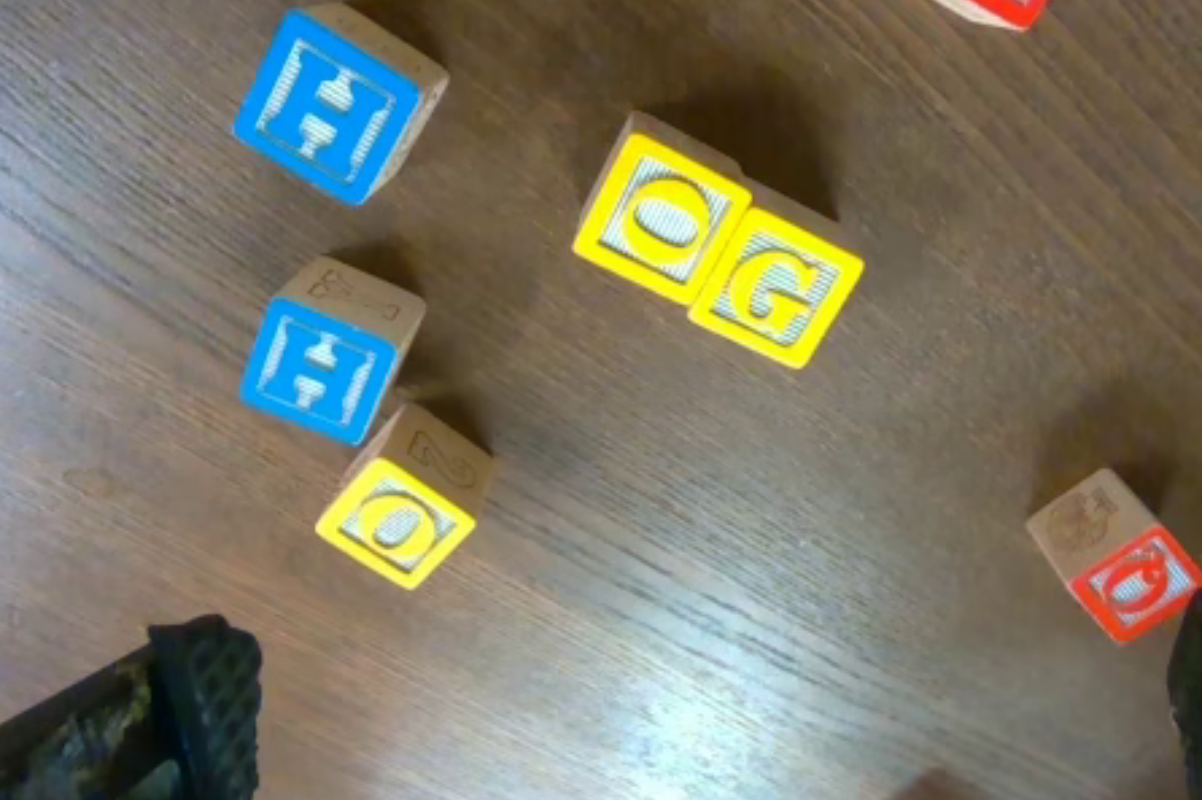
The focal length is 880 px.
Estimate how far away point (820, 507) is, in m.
0.260
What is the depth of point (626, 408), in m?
0.245
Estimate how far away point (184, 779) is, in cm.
8.4
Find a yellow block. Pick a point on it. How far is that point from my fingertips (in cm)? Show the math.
Where the fingertips would meet: at (678, 661), depth ≈ 9.5 cm
Yellow block: at (785, 273), depth ≈ 19.9 cm
Forward = object depth − fingertip depth = 19.9 − 9.5 = 10.4 cm
Right of the fingertips ≈ 2.3 cm
Down from the fingertips ≈ -5.2 cm
Straight-line distance = √(forward² + right² + down²) = √(10.4² + 2.3² + (-5.2)²) = 11.9 cm
